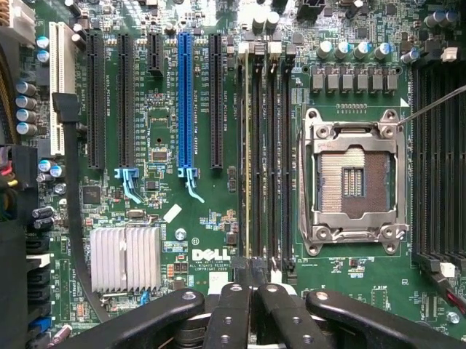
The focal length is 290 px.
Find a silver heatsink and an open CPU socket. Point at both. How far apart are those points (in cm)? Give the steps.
Silver heatsink: pixel (125, 259), depth ≈ 19.0 cm
Open CPU socket: pixel (352, 182), depth ≈ 20.0 cm
Offset across the image ≈ 16.4 cm
Depth offset = 20.0 − 19.0 = 1.0 cm
Total distance = √(offset across the image² + depth offset²) = √(16.4² + 1.0²) = 16.4 cm
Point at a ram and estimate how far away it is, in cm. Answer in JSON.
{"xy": [247, 145], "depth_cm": 19.0}
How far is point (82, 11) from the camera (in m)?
0.20
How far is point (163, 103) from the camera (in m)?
0.20
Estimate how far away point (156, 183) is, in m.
0.20
